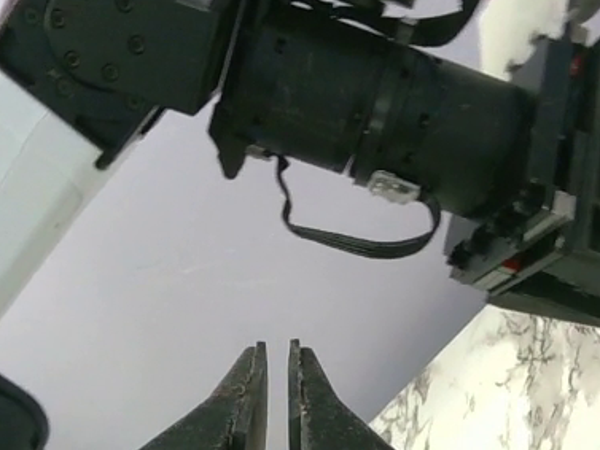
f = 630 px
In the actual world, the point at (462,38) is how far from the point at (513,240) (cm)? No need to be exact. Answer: About 26 cm apart.
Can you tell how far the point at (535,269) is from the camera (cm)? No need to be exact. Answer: Somewhere near 23 cm.
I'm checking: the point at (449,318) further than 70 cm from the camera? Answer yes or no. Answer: no
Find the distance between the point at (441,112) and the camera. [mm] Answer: It's 232 mm away.
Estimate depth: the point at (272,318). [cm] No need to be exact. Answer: Roughly 56 cm from the viewpoint.
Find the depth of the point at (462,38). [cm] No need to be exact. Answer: I'd say 44 cm.
